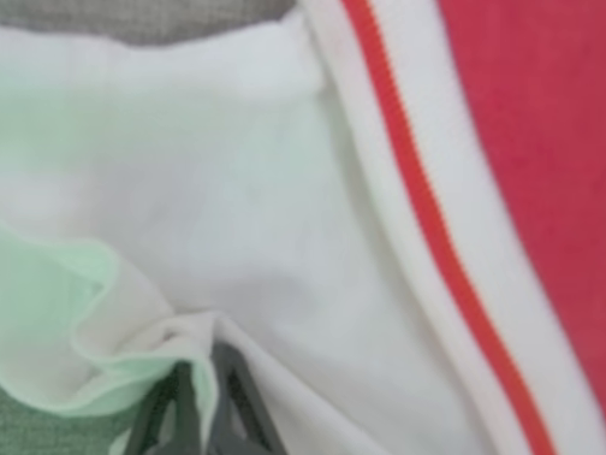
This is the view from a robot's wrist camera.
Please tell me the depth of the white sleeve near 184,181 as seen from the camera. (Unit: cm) 8.7
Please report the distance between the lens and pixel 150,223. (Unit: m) 0.086
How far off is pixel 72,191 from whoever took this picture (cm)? 8.2
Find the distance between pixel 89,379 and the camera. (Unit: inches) 3.3
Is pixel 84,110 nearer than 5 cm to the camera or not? Nope
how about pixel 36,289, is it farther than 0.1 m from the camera Nope
